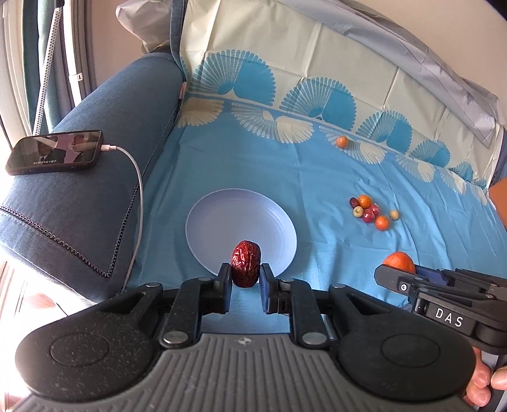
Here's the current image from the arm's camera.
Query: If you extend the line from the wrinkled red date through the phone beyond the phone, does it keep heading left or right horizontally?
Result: left
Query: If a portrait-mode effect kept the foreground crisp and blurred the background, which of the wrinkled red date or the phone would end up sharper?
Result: the wrinkled red date
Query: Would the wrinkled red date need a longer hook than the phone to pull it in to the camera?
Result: no
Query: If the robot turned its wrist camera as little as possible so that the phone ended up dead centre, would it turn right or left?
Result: left
